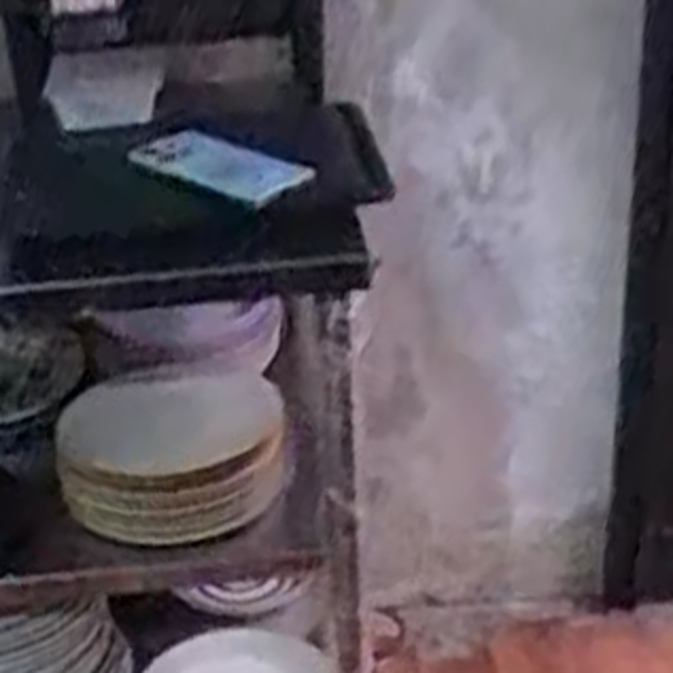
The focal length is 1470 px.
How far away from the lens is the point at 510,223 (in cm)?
172.1

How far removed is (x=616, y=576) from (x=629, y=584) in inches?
0.83

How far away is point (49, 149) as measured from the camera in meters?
1.308

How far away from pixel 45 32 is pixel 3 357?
40.9 cm

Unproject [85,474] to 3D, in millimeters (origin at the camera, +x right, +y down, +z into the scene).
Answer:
(-251, 138, 1455)

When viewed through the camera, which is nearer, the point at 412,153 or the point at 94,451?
the point at 94,451

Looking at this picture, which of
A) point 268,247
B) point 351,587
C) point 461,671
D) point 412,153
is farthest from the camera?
point 461,671

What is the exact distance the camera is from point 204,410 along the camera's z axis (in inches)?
56.70

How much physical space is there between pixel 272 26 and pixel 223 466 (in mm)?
427

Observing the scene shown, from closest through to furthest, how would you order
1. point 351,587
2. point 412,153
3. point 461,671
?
1. point 351,587
2. point 412,153
3. point 461,671

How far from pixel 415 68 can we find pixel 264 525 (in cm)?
48.5

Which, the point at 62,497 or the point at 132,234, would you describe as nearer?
the point at 132,234

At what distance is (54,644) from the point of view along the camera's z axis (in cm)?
146.8

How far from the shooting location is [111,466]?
144.1 cm

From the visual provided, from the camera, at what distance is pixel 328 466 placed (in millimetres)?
1319

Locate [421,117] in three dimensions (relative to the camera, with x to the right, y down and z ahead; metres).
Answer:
(0.087, -0.227, 1.554)

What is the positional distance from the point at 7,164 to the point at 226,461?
1.098 feet

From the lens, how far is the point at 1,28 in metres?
1.264

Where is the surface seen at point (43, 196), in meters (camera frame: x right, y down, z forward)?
(-0.262, -0.126, 1.302)

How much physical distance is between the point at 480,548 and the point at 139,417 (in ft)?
2.430

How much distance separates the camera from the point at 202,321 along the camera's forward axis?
1498 millimetres

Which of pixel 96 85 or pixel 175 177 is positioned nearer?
pixel 175 177

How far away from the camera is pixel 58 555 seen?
144.1cm
